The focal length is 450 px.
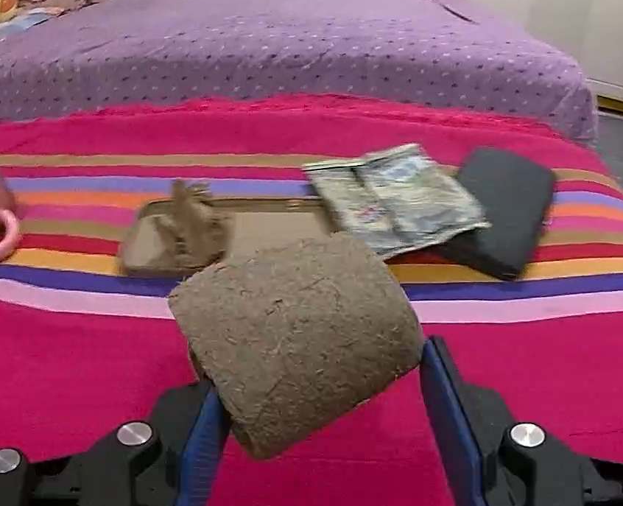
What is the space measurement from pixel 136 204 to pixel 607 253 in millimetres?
359

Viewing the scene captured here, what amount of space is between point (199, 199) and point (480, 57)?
2.881 feet

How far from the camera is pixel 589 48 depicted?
2024 millimetres

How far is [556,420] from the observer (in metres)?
0.191

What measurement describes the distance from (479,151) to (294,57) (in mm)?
663

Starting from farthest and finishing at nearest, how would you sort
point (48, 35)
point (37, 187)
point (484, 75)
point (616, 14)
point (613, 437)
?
1. point (616, 14)
2. point (48, 35)
3. point (484, 75)
4. point (37, 187)
5. point (613, 437)

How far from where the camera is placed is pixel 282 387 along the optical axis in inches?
3.91

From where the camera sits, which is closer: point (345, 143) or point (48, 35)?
point (345, 143)

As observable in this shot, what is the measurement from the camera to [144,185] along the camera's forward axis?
1.125ft

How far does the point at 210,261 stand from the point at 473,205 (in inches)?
6.86

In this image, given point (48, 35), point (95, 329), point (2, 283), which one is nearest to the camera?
point (95, 329)

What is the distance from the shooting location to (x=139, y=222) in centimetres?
31.2

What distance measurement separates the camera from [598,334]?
0.767ft

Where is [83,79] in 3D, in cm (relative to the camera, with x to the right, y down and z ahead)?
(-54.8, -40.8, 93.3)

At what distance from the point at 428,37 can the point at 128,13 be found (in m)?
1.047

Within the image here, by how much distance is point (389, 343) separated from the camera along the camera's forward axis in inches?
4.37

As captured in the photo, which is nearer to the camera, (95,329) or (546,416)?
(546,416)

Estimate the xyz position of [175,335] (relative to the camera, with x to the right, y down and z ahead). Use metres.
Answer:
(-0.074, 0.045, 0.237)

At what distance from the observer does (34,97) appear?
0.954 meters

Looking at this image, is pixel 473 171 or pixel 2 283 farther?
pixel 473 171

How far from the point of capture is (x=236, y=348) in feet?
0.330

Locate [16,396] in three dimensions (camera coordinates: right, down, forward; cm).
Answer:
(-15.5, 7.6, 19.4)

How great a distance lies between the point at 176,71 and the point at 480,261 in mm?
872
